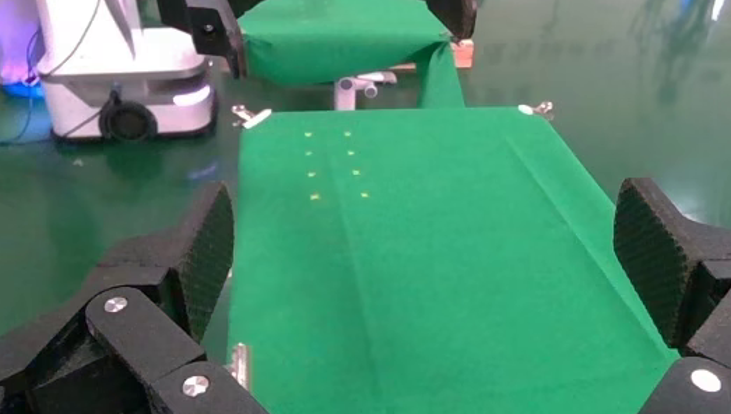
Query: In the actual world, point <270, 343> is how far from point <322, 318> in centimetres? Return JSON.
Result: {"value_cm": 6.6}
Query: the depth at point <42, 343> in centimetres? Return JSON.
Result: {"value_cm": 9.7}
Query: How far does the camera sit from point <302, 265> in centimetres? Return JSON.
Result: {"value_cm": 80.3}
Query: Is point <378, 130> in front of point <270, 343>, as seen from the camera? Return JSON.
Result: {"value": false}
Query: Estimate how far point <113, 169> lies from point <464, 392> in the physical scene. I need it in centimetres. Return JSON.
Result: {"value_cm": 129.3}
Query: What's the z-distance of point <322, 318> from the camera in centimetres? Return JSON.
Result: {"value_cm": 73.2}
Query: Give me the depth of point <464, 392>. I need it in centimetres. Return JSON.
Result: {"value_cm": 64.8}
Query: Does the gap between the lens and point <113, 169> exceed 100 centimetres? Return JSON.
Result: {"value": true}
